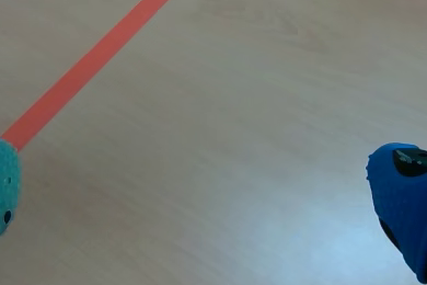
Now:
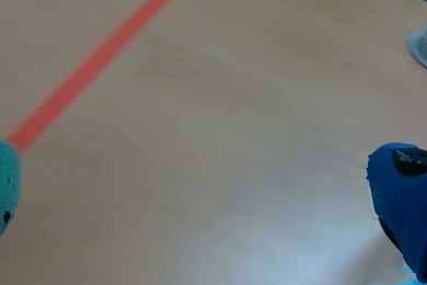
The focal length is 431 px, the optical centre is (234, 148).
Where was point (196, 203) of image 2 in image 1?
[256, 150]
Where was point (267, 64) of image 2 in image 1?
[331, 8]
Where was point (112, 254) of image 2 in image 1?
[169, 198]
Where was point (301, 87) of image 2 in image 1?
[367, 33]
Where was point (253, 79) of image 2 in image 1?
[315, 24]
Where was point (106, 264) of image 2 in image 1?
[163, 208]
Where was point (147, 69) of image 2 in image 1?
[203, 12]
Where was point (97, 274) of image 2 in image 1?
[154, 217]
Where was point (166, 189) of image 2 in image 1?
[225, 134]
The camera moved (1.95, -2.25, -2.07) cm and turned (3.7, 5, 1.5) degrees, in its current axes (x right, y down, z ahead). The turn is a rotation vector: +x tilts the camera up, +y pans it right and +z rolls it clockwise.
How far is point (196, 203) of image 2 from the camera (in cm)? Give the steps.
In image 1: (256, 150)
Lens distortion: small
With the camera's turn undone = (256, 150) rotated by (-3.7, -5, -1.5) degrees = (219, 178)
Disparity in y = 178 − 203 = -25 px
Pixels from centre = 178 − 148 = 30 px
Depth = (focal length × move down − pixels from centre × move ahead) / disparity = (431 × (-2.25) − 30 × (-2.07)) / (-25) = (-969.75 − (-62.1)) / (-25) = -907.65 / (-25) = 36.3 cm
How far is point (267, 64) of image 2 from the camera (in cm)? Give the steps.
In image 1: (331, 8)
Lens distortion: small
With the camera's turn undone = (331, 8) rotated by (-3.7, -5, -1.5) degrees = (288, 38)
Disparity in y = 38 − 64 = -26 px
Pixels from centre = 38 − 148 = -110 px
Depth = (focal length × move down − pixels from centre × move ahead) / disparity = (431 × (-2.25) − (-110) × (-2.07)) / (-26) = (-969.75 − 227.7) / (-26) = -1197.45 / (-26) = 46.1 cm
